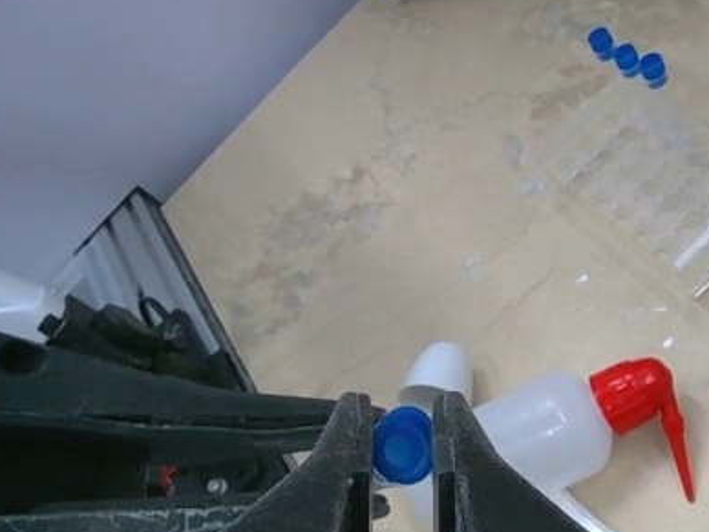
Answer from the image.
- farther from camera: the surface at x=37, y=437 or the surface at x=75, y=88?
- the surface at x=75, y=88
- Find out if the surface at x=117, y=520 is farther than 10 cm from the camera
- yes
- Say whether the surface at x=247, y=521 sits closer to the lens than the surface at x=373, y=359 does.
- yes
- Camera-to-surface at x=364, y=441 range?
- 11.4 cm
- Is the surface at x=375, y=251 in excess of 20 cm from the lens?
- yes
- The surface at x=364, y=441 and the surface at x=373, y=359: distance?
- 43.5 cm
